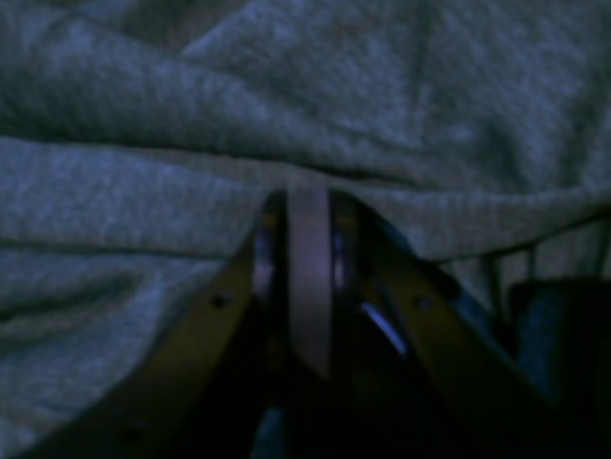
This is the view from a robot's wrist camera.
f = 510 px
Checking: how far is the spot at pixel (x=395, y=39) from the spot at pixel (x=126, y=295) in millimeters? A rough figure will do. Return JSON. Answer: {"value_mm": 88}
Given the spot at pixel (x=126, y=295) and the spot at pixel (x=389, y=192), return the one farther from the camera. Return JSON. Answer: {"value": "spot at pixel (x=126, y=295)"}
Where along the depth axis is the spot at pixel (x=327, y=171), counting from the camera in millimeters? A rough figure will do. Return JSON. Answer: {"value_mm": 112}
depth of the spot at pixel (x=442, y=66)
Use millimeters. A rough figure will do. Return JSON. Answer: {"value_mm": 111}
Say the depth of the spot at pixel (x=396, y=222). Use millimeters. A rough figure will do. Return JSON. Answer: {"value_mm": 102}
depth of the spot at pixel (x=352, y=23)
Use millimeters. A rough figure will do. Return JSON. Answer: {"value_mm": 115}
